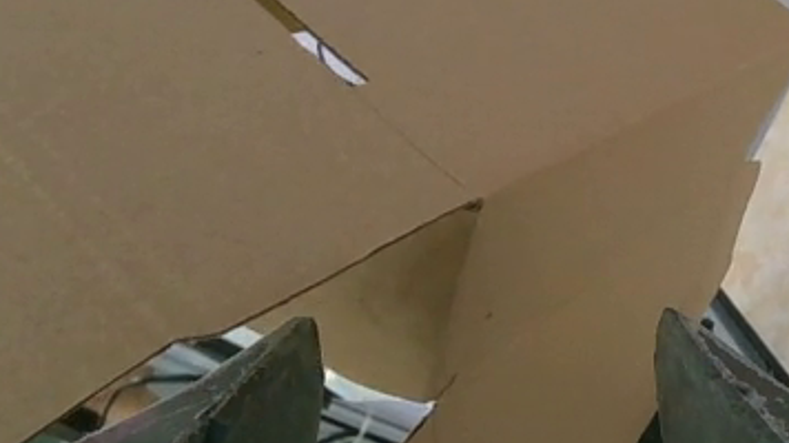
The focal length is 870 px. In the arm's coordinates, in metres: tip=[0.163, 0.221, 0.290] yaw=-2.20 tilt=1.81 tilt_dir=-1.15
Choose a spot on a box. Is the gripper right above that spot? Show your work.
Box: pixel (446, 118)
Where the gripper would land: (490, 330)
Error right in the picture ≈ 0.027 m (measured in the arm's xy plane; from this camera angle, the point appears left of the landing spot)
Error up in the picture ≈ 0.014 m
Picture right, in the arm's axes = (cos(yaw), sin(yaw)) = (cos(-2.20), sin(-2.20)) = (-0.589, -0.808)
Picture up, in the arm's axes = (-sin(yaw), cos(yaw)) = (0.808, -0.589)
Move = error right × picture right + error up × picture up = 0.027 × (-0.589, -0.808) + 0.014 × (0.808, -0.589) = (-0.005, -0.030) m
Target = tip + move = (0.163, 0.221) + (-0.005, -0.030) = (0.158, 0.191) m
Length of the move = √((-0.005)² + (-0.030)²) = 0.030 m
Lined up (within 0.02 m)? 0.030 ≥ 0.02, so no
